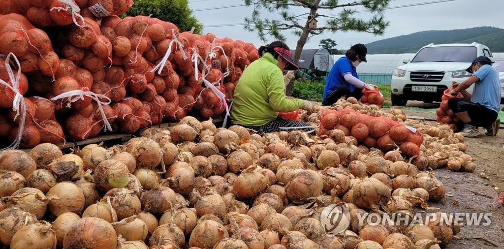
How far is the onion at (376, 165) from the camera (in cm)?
349.8
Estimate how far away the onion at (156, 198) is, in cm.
224.8
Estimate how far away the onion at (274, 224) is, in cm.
218.6
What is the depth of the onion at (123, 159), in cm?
247.3
